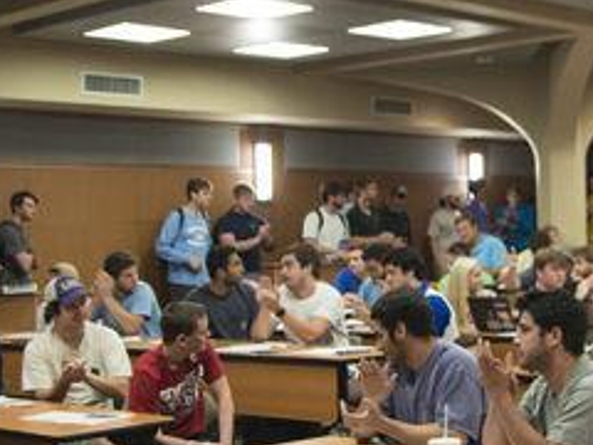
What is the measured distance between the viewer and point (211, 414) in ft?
19.3

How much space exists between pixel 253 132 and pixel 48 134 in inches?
97.7

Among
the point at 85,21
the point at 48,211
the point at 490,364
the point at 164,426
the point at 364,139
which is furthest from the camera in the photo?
the point at 364,139

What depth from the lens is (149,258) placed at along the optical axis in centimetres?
1292

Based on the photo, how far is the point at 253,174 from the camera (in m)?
13.7

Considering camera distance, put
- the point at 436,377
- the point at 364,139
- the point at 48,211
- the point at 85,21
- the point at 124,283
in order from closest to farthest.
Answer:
the point at 436,377, the point at 124,283, the point at 85,21, the point at 48,211, the point at 364,139

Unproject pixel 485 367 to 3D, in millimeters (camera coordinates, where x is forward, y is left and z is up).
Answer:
(3407, -562, -432)

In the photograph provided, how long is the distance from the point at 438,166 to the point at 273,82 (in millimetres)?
4449

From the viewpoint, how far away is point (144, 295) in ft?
27.3

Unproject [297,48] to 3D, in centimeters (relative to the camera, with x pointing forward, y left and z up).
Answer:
(1085, -3, 161)

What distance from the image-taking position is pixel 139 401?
222 inches

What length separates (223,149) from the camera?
1340 centimetres

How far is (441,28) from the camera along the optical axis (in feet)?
31.3

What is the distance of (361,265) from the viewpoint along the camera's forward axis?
8.53 metres

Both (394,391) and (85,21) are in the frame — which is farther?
(85,21)

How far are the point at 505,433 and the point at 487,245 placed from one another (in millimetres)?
6762

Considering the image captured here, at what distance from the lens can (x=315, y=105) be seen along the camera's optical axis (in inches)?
497

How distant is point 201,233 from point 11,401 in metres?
5.60

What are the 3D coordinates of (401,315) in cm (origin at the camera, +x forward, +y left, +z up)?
(418, -38, -34)

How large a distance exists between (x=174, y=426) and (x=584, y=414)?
2.65 meters

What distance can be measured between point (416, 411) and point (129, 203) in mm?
8770

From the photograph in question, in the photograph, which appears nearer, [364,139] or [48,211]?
[48,211]
